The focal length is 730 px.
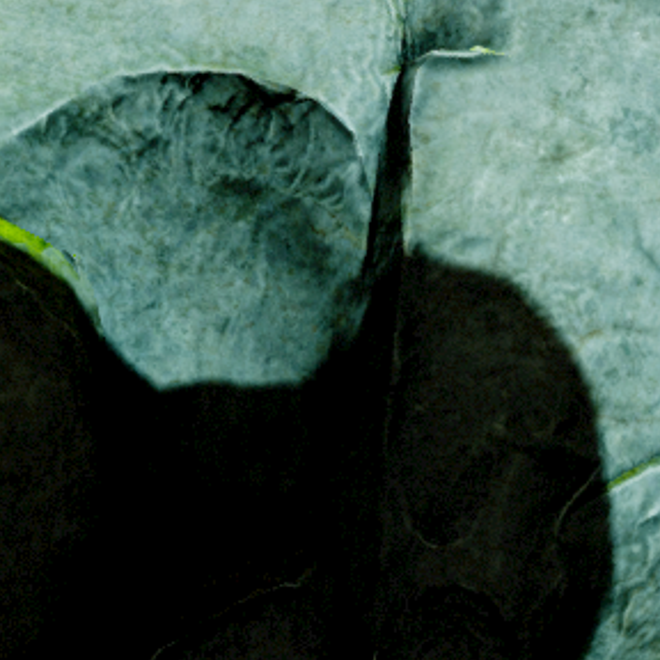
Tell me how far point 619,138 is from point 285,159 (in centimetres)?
99

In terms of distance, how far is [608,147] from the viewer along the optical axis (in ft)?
7.12

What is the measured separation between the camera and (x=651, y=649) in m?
2.28

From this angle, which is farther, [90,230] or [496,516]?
[90,230]

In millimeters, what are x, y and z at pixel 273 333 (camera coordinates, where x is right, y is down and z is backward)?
(-197, 25, -2527)

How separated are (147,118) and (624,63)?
143 centimetres

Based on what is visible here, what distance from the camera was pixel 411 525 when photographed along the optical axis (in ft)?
6.54

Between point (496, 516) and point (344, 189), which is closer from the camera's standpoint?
point (496, 516)

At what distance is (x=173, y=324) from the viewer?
2.58 meters

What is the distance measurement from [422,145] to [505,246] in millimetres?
374

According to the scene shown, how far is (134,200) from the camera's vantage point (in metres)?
2.46

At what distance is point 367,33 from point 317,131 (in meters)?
0.36

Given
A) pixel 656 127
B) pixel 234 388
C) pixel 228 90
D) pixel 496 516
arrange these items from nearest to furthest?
1. pixel 496 516
2. pixel 656 127
3. pixel 228 90
4. pixel 234 388

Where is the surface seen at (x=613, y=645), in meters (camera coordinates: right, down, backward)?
(0.86, 0.97, -2.17)

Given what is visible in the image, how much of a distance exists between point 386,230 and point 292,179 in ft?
1.28

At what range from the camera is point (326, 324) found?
242 cm

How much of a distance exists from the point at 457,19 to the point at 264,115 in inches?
25.4

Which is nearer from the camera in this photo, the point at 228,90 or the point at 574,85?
the point at 574,85

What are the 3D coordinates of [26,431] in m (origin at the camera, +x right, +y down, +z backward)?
(-0.88, 0.30, -2.07)

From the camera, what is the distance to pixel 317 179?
2.38m

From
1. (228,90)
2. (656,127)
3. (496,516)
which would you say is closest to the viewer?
(496,516)

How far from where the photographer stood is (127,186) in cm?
245

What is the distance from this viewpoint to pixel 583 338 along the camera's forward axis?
205 centimetres
